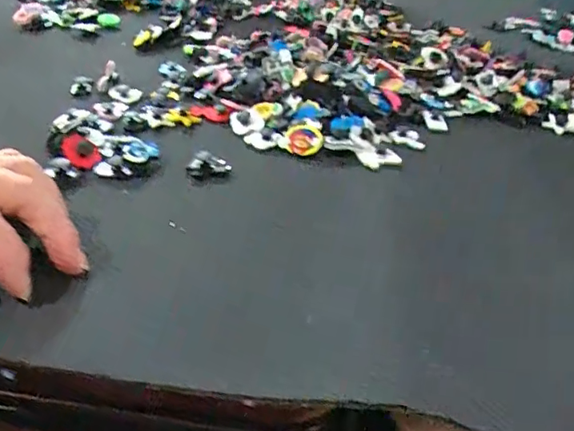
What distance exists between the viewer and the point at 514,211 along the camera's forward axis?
1.392 feet

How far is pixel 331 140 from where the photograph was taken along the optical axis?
0.394m

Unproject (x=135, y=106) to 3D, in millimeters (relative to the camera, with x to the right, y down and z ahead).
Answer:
(-122, -89, 430)

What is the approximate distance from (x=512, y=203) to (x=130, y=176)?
29.3 cm

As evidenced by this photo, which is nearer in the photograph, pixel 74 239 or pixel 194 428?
pixel 194 428

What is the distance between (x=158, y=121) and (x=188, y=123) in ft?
0.076

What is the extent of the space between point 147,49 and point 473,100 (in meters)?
0.330

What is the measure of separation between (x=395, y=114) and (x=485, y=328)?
20.2cm

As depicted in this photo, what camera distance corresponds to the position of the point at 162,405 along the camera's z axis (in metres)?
0.231

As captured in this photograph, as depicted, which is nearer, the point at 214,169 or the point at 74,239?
the point at 74,239

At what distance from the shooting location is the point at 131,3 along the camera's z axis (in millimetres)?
681

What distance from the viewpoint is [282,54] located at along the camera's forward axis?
1.650 feet

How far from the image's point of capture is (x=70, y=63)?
1.775ft

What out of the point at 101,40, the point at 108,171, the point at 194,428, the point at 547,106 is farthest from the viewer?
the point at 101,40

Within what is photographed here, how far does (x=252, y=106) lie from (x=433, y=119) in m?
0.153

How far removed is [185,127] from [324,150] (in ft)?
0.353

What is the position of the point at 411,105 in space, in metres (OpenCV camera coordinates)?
(0.110, -0.097, 0.467)

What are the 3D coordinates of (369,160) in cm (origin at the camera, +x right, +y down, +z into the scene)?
(6.0, -4.0, 38.6)

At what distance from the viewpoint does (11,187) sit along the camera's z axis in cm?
26.0

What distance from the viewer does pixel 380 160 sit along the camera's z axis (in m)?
0.386

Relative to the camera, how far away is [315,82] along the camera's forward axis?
43.6cm

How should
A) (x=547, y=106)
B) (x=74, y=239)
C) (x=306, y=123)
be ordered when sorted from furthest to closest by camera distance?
(x=547, y=106)
(x=306, y=123)
(x=74, y=239)

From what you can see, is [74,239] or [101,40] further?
[101,40]
